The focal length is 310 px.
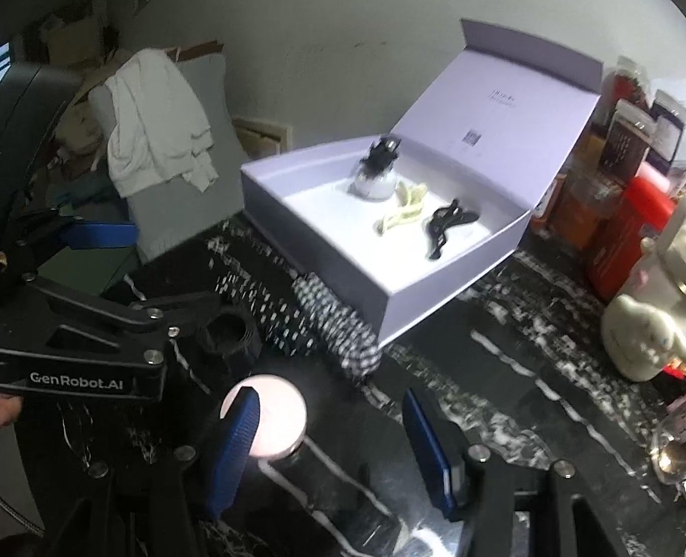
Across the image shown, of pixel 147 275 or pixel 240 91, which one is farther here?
pixel 240 91

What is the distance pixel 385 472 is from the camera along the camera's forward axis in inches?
6.19

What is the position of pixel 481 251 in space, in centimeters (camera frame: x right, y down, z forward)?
(11.7, -2.5, 24.1)

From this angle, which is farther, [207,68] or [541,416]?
[207,68]

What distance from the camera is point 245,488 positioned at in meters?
0.143

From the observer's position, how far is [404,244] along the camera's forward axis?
12.21 inches

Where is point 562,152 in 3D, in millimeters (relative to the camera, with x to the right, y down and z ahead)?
(252, -153, 269)

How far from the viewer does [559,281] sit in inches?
11.69

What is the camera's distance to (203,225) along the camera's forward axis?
2.595 ft

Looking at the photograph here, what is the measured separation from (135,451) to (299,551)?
0.407 ft

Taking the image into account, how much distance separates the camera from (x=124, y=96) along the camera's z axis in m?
0.562

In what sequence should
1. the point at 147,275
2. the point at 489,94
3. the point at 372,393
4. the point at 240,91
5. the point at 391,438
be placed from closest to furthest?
1. the point at 391,438
2. the point at 372,393
3. the point at 147,275
4. the point at 489,94
5. the point at 240,91

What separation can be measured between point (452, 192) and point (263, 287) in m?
0.259

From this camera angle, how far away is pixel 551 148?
277mm

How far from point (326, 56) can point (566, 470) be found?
0.855 m

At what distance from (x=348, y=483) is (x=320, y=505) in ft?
0.071

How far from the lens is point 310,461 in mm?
160

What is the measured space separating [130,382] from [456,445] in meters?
0.105

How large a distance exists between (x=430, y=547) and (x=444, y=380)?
0.118m

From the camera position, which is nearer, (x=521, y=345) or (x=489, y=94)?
(x=521, y=345)

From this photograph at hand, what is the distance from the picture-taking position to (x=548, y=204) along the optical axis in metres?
0.342

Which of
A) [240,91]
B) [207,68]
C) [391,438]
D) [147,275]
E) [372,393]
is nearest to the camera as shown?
[391,438]

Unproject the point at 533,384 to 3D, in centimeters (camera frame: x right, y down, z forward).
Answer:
(15.4, 8.1, 20.3)
